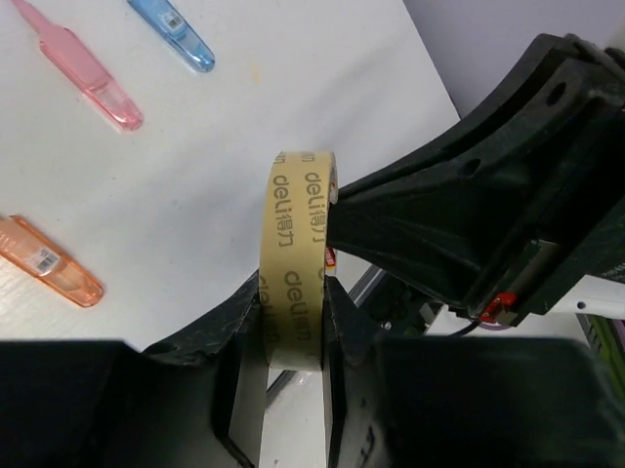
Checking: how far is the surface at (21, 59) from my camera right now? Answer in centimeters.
About 27.8 centimeters
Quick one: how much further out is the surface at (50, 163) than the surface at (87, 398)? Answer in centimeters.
About 24.9 centimeters
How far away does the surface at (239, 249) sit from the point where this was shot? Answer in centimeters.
About 36.8 centimeters
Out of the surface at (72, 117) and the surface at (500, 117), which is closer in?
The surface at (500, 117)
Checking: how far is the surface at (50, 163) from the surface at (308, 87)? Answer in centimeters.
About 26.0 centimeters
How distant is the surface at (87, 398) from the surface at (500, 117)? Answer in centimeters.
About 15.4 centimeters
